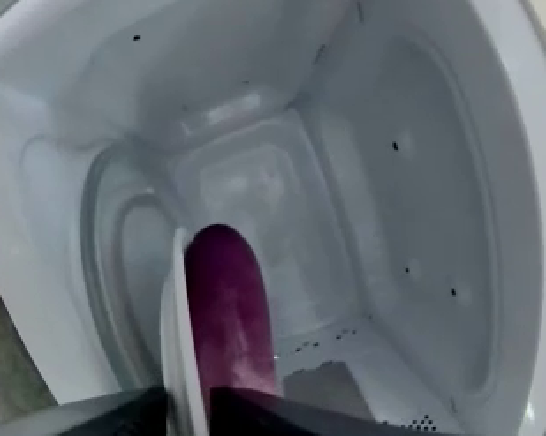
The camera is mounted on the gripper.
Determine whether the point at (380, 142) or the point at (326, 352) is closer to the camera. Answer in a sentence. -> Comparing how far the point at (380, 142) and the point at (326, 352) are from the camera, the nearer is the point at (380, 142).
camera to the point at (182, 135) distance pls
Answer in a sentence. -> Measured from the camera, the point at (182, 135) is 11.1 in away.
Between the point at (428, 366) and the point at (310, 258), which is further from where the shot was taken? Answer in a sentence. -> Of the point at (310, 258) and the point at (428, 366), the one farther from the camera is the point at (310, 258).
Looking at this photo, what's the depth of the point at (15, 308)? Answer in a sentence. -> In camera coordinates, the point at (15, 308) has a depth of 2.3 in.
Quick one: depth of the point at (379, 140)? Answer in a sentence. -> The depth of the point at (379, 140) is 8.4 in.
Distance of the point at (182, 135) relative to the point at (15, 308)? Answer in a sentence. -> Taking depth into account, the point at (15, 308) and the point at (182, 135) are 10.0 in apart.
